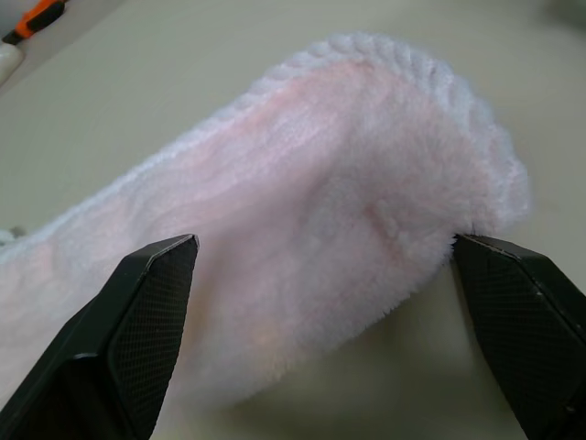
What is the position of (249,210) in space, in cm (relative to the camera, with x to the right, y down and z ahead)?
(-1.3, -0.4, 12.3)

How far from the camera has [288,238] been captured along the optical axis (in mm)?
108

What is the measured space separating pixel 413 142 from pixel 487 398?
0.063 m

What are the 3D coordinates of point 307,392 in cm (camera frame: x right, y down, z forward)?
(0.5, 4.6, 9.6)

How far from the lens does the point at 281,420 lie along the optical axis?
9.6cm

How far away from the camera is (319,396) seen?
9.4cm

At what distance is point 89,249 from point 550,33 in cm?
18.2

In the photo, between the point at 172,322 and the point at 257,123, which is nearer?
the point at 172,322

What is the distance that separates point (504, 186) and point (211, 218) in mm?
90

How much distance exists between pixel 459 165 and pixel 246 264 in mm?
65

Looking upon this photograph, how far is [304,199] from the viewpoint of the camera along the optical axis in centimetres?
11.2

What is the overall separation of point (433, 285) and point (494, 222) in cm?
2.1

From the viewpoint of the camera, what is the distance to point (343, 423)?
0.090 metres

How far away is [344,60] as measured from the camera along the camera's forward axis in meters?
0.126

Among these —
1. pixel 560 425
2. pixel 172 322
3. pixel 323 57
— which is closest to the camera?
pixel 560 425

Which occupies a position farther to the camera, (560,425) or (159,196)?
(159,196)

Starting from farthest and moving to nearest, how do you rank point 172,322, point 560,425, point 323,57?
point 323,57
point 172,322
point 560,425

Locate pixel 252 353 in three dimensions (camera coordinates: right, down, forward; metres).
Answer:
(-0.010, 0.037, 0.101)

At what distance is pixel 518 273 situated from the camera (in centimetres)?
7.0

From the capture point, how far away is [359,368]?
0.093m

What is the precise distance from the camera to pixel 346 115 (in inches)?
4.55

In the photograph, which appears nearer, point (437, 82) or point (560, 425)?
point (560, 425)

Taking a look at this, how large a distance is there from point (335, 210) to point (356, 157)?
17mm
